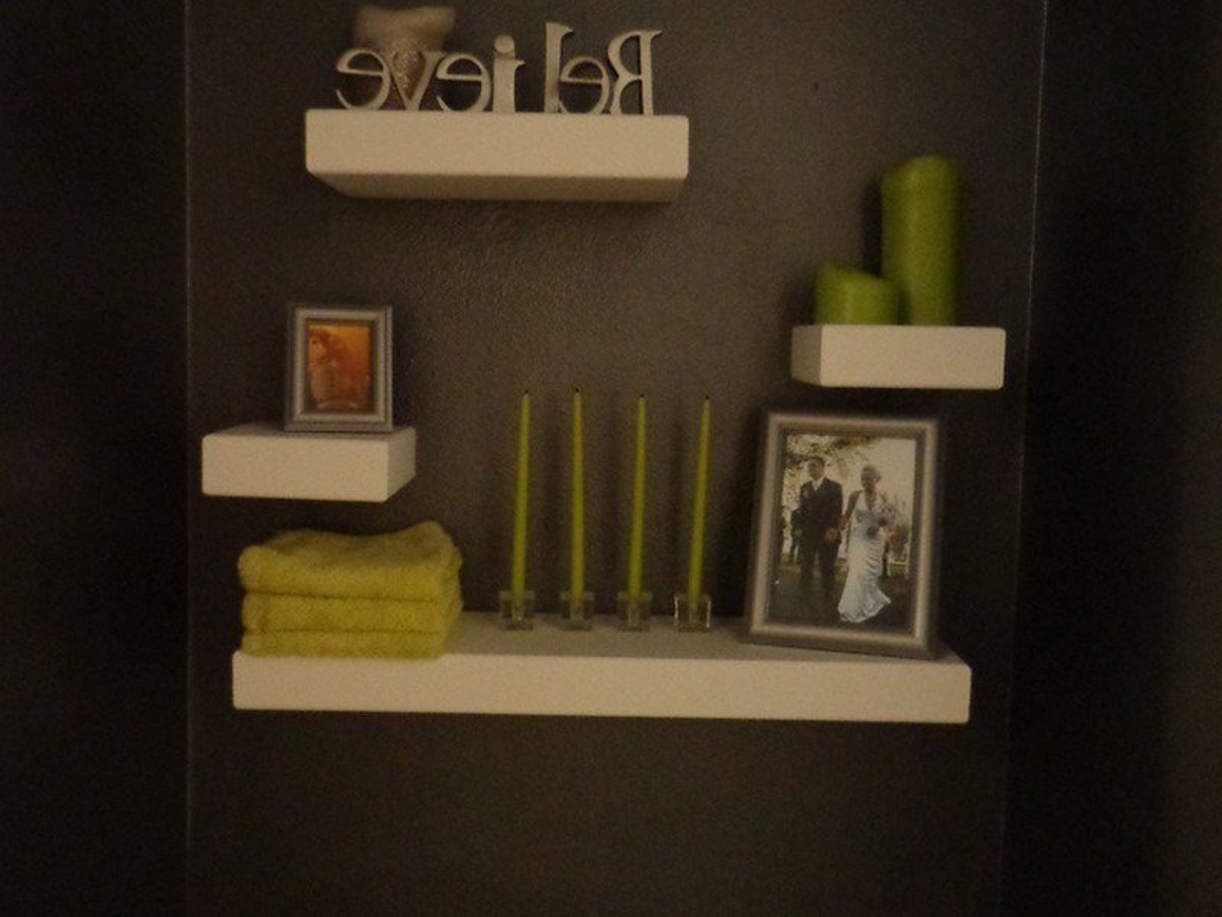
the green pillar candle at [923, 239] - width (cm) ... 7.5
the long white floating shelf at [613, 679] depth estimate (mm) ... 1732
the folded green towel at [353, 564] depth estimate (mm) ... 1732
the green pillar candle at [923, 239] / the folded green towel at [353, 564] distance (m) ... 0.637
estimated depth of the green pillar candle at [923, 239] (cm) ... 176.1
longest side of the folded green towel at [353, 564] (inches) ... 8.4
